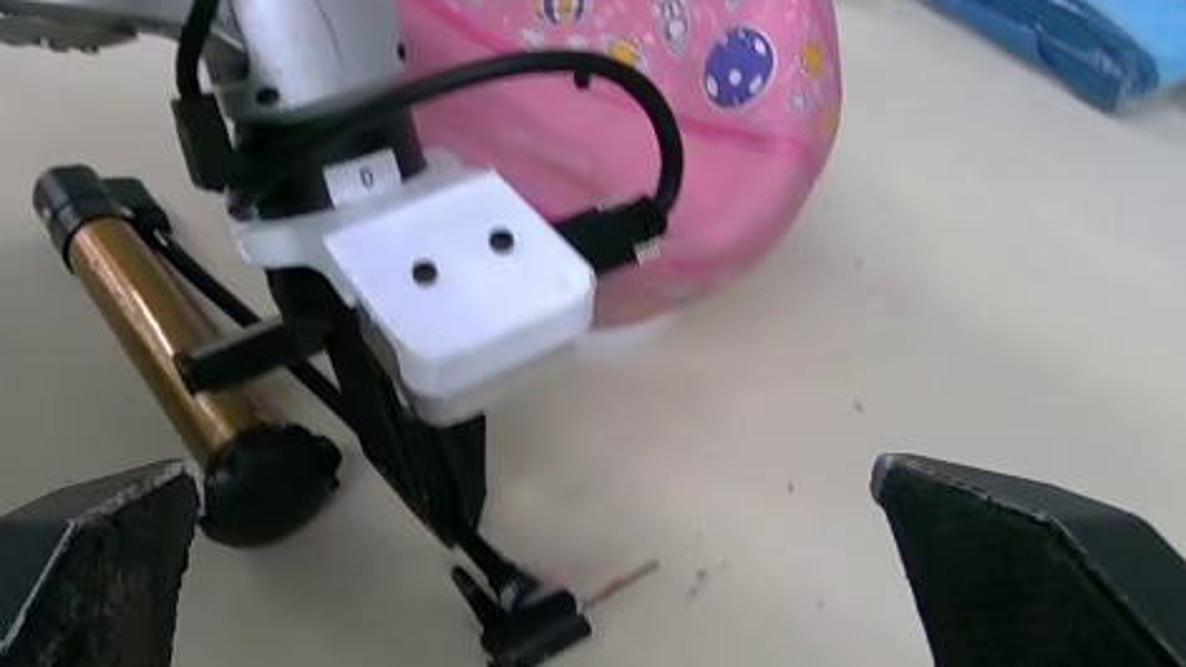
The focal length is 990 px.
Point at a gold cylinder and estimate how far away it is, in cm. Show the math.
Position in the image: (154, 320)
Opposite edges: (129, 354), (199, 309)
Span in pixels = √((199 - 129)² + (354 - 309)²) = 83 px
Physical span ≈ 2.7 cm
Distance from the camera = focal length × physical span / span in pixels = 990 × 2.7 / 83 = 32.2 cm
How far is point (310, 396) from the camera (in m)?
0.347
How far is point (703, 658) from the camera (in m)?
0.298
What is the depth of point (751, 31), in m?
0.306
